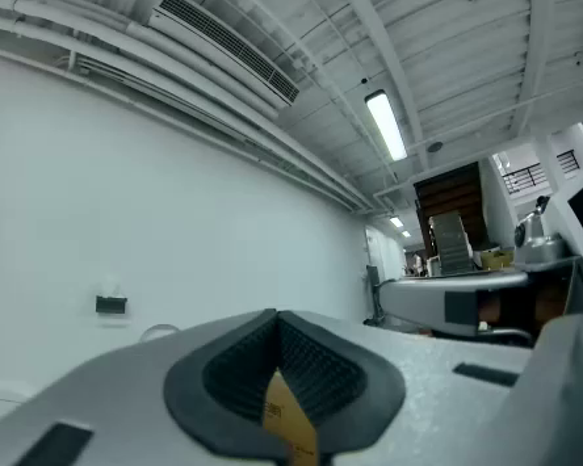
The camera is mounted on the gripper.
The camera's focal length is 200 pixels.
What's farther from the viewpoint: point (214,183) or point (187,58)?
Point (214,183).
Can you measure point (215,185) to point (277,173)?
Approx. 3.5 feet.
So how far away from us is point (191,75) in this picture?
Approx. 3.6 feet.
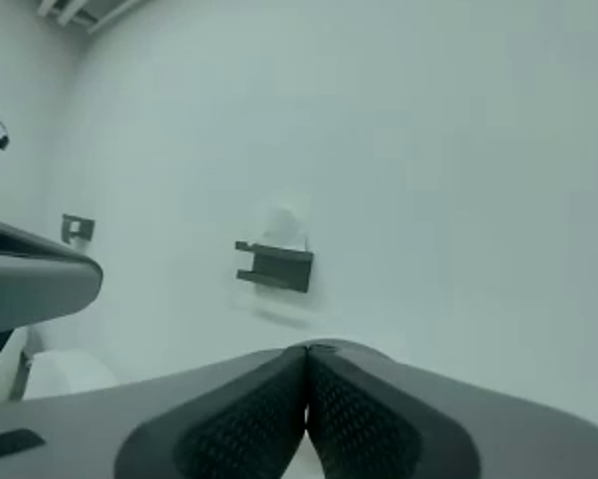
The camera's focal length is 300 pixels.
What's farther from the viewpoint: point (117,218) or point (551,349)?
Point (117,218).
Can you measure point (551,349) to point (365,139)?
Approx. 2.0 feet.
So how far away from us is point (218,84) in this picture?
Approx. 3.3 feet.
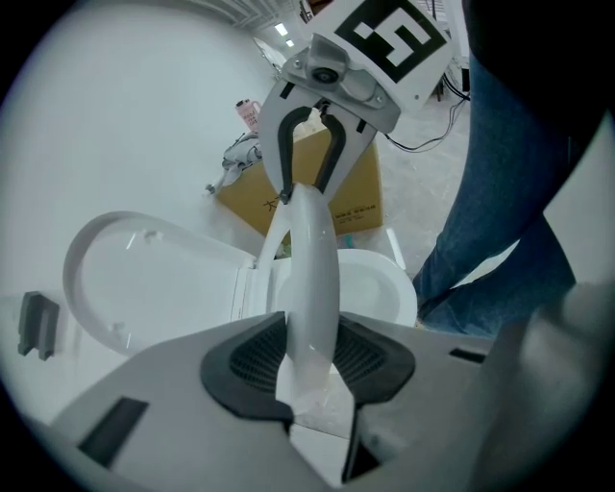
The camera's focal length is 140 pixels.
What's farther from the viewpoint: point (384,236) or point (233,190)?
Point (384,236).
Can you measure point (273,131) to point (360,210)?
Approx. 2.4 feet.
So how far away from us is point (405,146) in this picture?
Approx. 3.6 feet.
